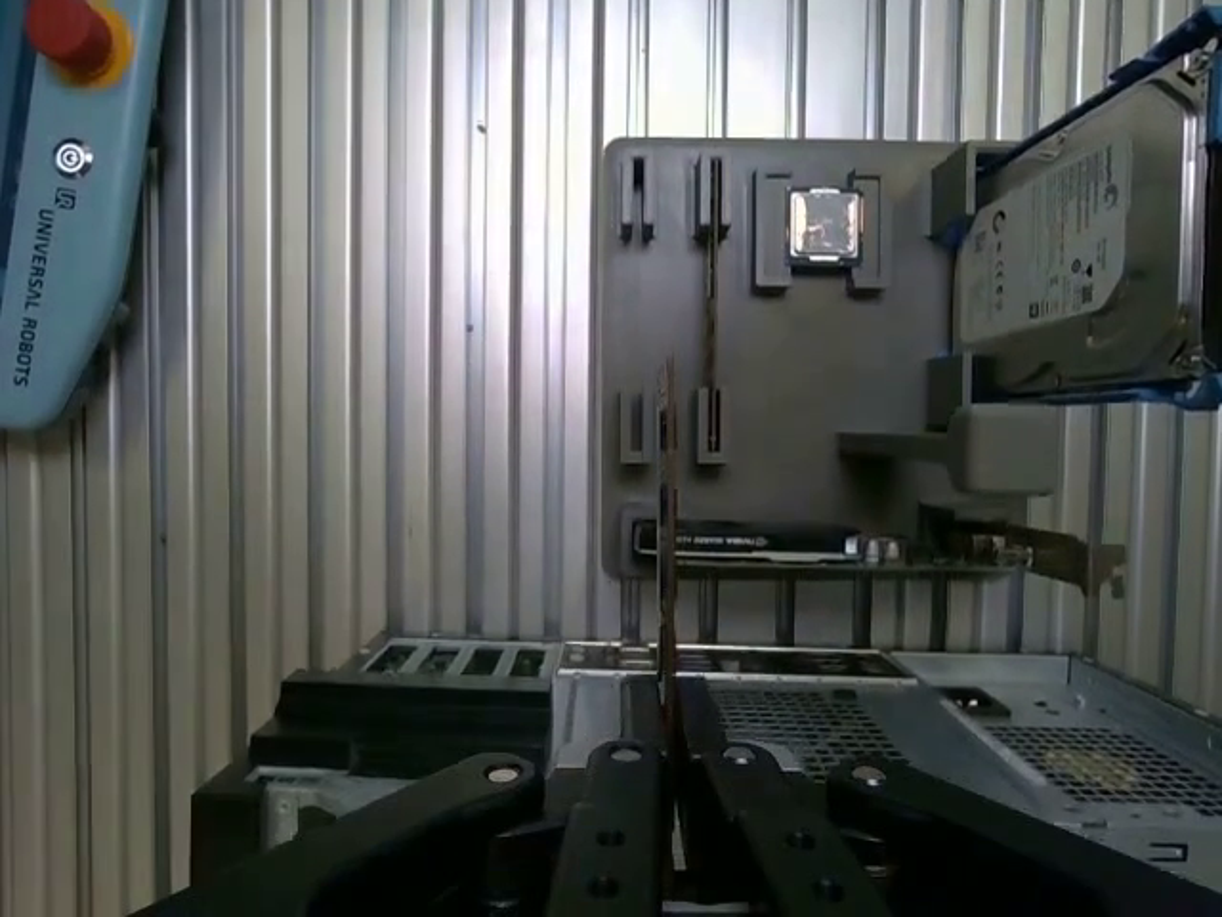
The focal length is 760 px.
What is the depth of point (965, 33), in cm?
36.9
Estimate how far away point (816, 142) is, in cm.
36.4
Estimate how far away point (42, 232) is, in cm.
32.9
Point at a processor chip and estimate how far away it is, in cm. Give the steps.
Position in the image: (825, 214)
Opposite edges: (824, 188), (824, 266)
Apparent size = 266 − 188 = 78 px
True size ≈ 3.7 cm
Distance = focal length × true size / apparent size = 760 × 3.7 / 78 = 36.1 cm
